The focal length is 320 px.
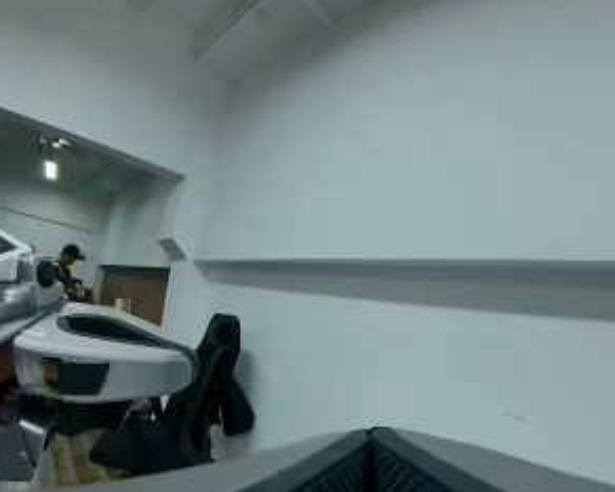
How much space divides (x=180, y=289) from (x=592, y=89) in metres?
2.72

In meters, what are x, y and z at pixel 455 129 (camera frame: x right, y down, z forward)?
(0.516, -0.434, 1.030)

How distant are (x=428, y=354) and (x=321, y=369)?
0.56 metres

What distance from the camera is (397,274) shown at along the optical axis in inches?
48.32

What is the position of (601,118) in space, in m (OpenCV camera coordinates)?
(0.837, -0.410, 0.660)

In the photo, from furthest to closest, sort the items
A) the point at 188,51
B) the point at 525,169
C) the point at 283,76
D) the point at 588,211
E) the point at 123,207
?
the point at 123,207, the point at 188,51, the point at 283,76, the point at 525,169, the point at 588,211

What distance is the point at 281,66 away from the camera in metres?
2.19

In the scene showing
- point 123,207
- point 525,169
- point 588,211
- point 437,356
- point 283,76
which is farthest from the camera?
point 123,207

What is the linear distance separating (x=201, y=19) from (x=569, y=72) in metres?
2.58

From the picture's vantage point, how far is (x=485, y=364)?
876mm

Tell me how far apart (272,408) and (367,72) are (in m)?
1.81

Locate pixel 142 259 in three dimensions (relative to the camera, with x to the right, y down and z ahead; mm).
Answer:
(-1996, 138, 3761)

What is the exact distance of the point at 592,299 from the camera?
68.4cm

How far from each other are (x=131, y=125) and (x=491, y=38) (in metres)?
2.37

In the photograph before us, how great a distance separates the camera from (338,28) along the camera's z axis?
181.4cm

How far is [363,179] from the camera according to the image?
129.9cm

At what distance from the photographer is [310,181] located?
5.112 feet

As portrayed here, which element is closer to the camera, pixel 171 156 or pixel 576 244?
pixel 576 244

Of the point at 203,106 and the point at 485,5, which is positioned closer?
the point at 485,5

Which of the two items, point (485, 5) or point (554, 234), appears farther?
point (485, 5)

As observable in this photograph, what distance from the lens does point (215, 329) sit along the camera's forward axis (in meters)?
1.53

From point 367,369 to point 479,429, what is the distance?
19.99 inches

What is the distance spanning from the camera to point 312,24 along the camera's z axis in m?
1.98
